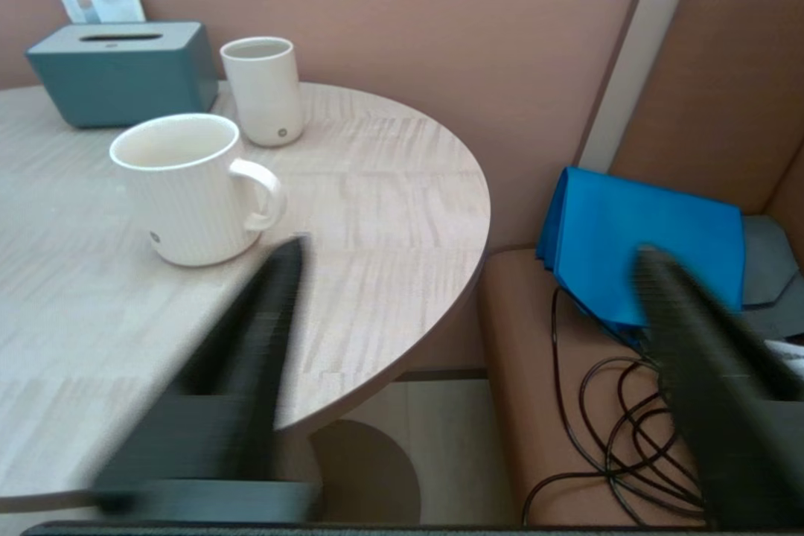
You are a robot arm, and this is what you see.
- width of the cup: 9.5 cm
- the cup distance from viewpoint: 35.2 cm
